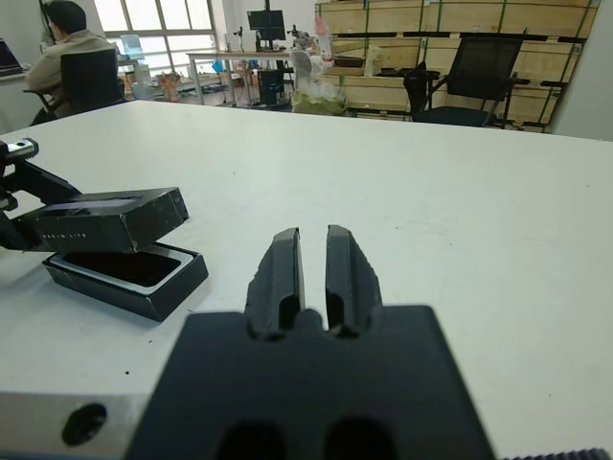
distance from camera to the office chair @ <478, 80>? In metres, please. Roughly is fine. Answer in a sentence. Seen from the camera, the office chair @ <478, 80> lies at a depth of 1.9 metres.
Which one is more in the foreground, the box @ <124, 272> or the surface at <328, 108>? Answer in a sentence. Looking at the box @ <124, 272> and the surface at <328, 108>, what sits nearer the lens is the box @ <124, 272>.
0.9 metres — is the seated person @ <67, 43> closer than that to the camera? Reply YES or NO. NO
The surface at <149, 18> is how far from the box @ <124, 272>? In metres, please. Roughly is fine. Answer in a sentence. The surface at <149, 18> lies at a distance from the box @ <124, 272> of about 4.8 metres.
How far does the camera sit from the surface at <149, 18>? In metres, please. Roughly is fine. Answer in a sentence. Along the camera's viewing axis, the surface at <149, 18> is 3.5 metres out.
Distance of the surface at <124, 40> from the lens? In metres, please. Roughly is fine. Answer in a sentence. The camera is separated from the surface at <124, 40> by 3.2 metres.
